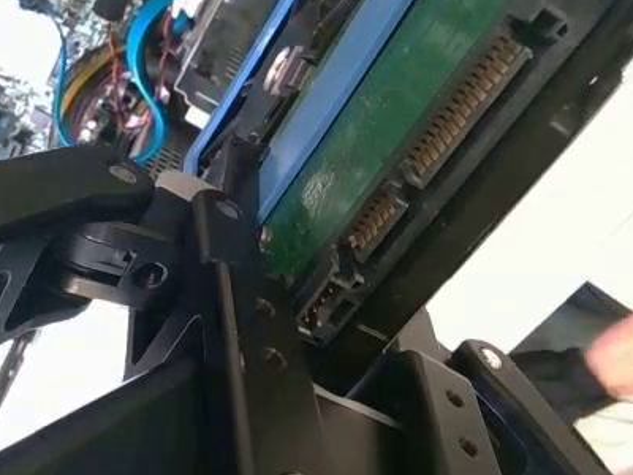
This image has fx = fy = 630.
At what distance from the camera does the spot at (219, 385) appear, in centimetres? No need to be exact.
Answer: 8
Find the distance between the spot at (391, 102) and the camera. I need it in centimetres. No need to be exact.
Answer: 11
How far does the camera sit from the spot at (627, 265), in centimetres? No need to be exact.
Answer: 65
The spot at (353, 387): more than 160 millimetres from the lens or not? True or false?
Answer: False
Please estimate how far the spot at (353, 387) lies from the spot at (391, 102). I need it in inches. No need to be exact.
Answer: 2
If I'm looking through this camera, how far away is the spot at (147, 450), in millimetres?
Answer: 69
